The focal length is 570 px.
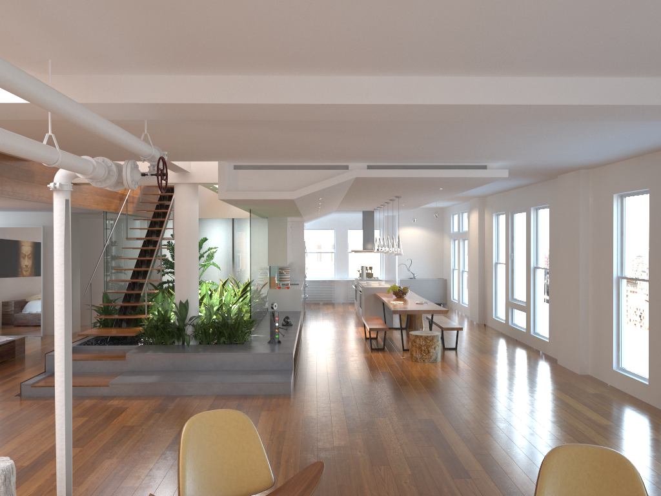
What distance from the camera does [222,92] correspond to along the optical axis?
355 cm

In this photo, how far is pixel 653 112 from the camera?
3.82 meters

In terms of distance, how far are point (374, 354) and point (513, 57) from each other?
6398 millimetres

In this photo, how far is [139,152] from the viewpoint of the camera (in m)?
3.90

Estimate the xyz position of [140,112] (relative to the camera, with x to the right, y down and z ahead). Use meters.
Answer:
(-1.26, -0.90, 3.78)

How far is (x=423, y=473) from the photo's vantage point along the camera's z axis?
4367 mm

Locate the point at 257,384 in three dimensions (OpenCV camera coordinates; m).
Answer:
(-0.85, 1.58, 6.62)

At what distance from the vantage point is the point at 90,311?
8186 mm

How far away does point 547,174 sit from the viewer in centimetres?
801

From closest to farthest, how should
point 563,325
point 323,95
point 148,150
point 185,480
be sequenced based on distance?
point 185,480 < point 323,95 < point 148,150 < point 563,325

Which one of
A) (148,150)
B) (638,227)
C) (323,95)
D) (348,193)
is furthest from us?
(348,193)

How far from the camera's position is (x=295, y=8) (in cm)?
254

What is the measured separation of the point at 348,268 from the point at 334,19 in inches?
560

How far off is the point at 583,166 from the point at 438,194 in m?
2.44

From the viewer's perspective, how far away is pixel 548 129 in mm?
4821

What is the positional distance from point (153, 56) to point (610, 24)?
93.1 inches

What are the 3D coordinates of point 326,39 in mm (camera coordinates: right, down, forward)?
(-18, -1064, 2916)

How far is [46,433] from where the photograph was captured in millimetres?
5309

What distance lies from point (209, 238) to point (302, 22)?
982 cm

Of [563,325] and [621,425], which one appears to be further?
[563,325]

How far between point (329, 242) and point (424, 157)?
414 inches

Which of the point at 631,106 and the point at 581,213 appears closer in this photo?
the point at 631,106

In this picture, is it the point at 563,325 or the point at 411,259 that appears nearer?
the point at 563,325
